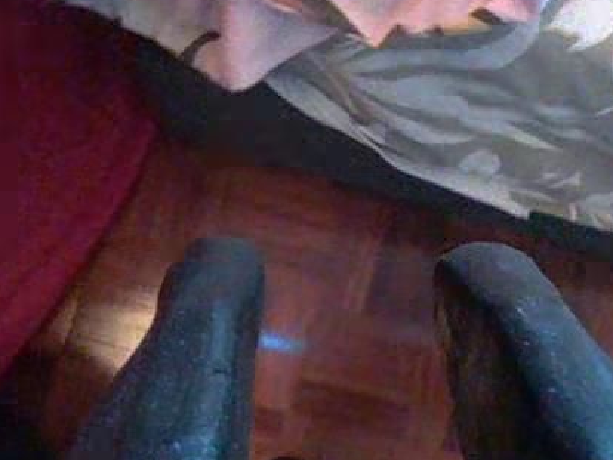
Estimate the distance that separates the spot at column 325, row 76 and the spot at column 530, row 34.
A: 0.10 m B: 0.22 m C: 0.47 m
A
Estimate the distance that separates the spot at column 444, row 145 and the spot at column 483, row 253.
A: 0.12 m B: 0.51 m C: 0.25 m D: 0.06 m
C
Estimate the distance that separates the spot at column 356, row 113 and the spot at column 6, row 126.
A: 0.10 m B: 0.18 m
B
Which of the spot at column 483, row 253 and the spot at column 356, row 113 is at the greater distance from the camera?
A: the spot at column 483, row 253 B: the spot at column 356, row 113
B
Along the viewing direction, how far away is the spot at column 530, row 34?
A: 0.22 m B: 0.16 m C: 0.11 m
A
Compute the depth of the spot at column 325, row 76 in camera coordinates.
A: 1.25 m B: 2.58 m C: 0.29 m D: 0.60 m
C
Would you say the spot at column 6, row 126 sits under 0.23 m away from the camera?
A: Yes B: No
B
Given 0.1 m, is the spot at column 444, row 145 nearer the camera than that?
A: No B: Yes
A
